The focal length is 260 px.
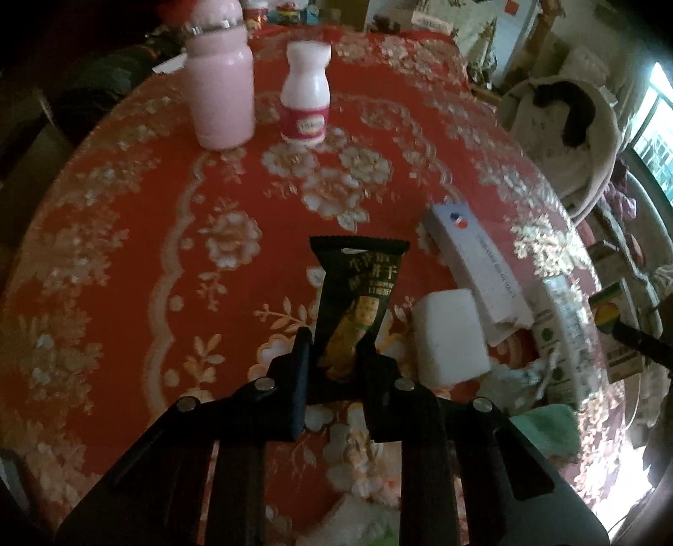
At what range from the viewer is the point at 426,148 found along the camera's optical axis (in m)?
0.282

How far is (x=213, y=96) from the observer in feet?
0.578

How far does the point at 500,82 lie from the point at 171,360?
355.8 centimetres

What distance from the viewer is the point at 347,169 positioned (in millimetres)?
237

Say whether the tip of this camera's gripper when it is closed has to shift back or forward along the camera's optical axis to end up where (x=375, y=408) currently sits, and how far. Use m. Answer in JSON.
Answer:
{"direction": "back", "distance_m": 0.061}

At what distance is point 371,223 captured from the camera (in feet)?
0.679

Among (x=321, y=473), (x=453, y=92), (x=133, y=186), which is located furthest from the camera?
(x=453, y=92)

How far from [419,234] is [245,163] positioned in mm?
177

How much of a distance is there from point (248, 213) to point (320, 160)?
0.094 metres

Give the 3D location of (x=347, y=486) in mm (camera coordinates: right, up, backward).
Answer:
(8, -124, -115)

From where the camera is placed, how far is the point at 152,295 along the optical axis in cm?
15.3

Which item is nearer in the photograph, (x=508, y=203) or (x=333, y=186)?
(x=333, y=186)

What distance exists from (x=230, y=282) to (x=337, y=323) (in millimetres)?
94

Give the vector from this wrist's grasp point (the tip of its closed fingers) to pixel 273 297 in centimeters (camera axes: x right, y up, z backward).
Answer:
(-3.9, 1.9, -3.6)

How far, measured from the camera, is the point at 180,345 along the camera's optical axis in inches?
5.58

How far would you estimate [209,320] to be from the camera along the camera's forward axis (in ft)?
0.501

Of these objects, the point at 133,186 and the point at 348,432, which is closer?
the point at 348,432

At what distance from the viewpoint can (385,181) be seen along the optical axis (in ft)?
0.773

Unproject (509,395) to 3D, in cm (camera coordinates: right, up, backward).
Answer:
(11.6, -8.0, -12.8)

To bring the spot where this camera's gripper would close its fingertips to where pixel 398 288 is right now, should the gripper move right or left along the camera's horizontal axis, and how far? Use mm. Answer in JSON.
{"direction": "right", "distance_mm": 47}

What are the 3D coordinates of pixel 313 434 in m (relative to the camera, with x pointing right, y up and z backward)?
(-0.011, -0.093, -0.129)

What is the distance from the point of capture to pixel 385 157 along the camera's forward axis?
255mm

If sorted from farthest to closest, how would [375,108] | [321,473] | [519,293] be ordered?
[375,108] → [519,293] → [321,473]

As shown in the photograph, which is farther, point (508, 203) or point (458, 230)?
point (508, 203)

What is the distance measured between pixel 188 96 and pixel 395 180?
225 millimetres

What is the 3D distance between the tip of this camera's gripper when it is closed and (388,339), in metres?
0.049

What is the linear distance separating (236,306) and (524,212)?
33.8 cm
